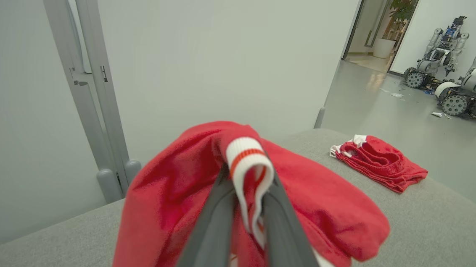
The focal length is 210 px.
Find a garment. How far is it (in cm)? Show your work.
Position in the image: (370, 155)
Endpoints: (346, 142), (417, 182)
Apparent span = √((417 − 346)² + (182 − 142)²) = 81 px
True span ≈ 17.0 cm
Distance from the camera = focal length × true span ÷ apparent span = 210 × 17.0 ÷ 81 = 44.1 cm
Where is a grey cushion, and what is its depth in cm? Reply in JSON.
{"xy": [440, 263], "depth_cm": 28.0}
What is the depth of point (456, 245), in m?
0.310
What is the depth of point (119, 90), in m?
0.470
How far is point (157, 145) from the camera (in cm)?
60.4
